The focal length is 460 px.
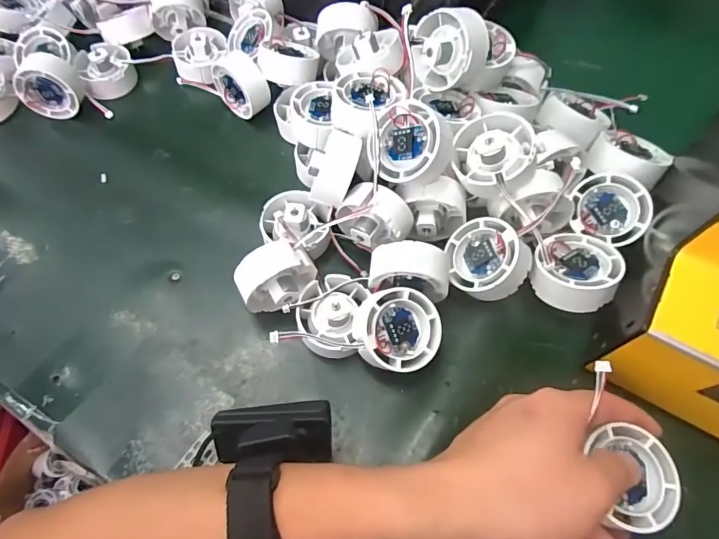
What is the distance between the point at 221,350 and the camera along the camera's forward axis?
0.326 meters

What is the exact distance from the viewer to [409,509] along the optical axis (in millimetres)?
212

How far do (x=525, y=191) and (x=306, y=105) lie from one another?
180 mm

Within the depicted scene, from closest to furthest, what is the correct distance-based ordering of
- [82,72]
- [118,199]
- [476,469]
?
[476,469] → [118,199] → [82,72]

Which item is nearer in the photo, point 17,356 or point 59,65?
point 17,356

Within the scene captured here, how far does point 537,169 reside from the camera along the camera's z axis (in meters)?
0.337

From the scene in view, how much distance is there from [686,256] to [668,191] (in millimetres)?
109

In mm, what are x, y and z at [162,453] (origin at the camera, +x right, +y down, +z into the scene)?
(-129, 120, 290)

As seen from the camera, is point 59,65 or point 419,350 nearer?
point 419,350

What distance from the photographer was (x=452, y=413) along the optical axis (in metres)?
0.305

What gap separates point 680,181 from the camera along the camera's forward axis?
1.183ft

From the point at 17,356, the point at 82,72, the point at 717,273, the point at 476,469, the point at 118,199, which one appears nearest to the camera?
the point at 476,469

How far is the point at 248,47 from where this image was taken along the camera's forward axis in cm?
44.4

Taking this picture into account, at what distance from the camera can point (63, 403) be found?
0.297 m

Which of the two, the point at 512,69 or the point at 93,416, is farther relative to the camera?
the point at 512,69

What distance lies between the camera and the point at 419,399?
31.1cm

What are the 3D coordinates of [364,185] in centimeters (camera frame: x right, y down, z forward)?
(0.2, -6.1, 33.8)

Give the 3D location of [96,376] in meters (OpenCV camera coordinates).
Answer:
(-0.185, 0.076, 0.309)

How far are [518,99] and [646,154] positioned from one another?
10.5 cm

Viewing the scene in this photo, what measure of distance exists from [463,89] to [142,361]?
32.1 centimetres

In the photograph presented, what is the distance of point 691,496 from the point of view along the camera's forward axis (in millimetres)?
296

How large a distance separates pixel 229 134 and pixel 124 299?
0.610 feet

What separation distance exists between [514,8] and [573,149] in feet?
1.123
